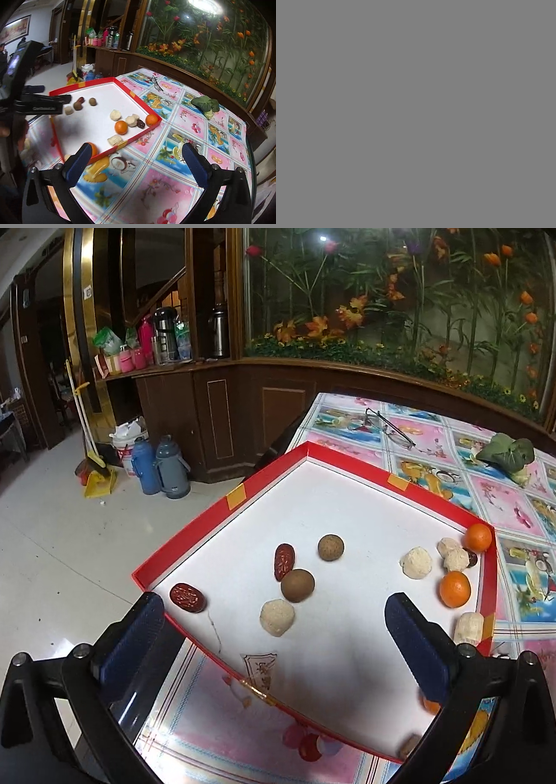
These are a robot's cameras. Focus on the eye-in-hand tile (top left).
When you look at this picture and think about how far things are from the camera, which would you say is nearer, the green leafy vegetable near (x=206, y=105) or the red-rimmed tray near (x=138, y=99)? Tell me briefly.
Answer:
The red-rimmed tray is in front.
Looking at this photo, what's the depth of the flowered tablecloth near (x=172, y=181)? Tell me briefly.
Answer:
Depth: 17.6 centimetres.
Can you tell me which is farther away, pixel (x=105, y=51) or pixel (x=205, y=112)? Tell me briefly.
Answer:
Pixel (x=105, y=51) is more distant.
Depth reading at pixel (x=87, y=119)? Tell me briefly.
Answer:
Roughly 24.2 centimetres from the viewpoint.
Need depth of pixel (x=167, y=53) from the camera. Tell me briefly.
Answer:
Estimated at 108.8 centimetres.
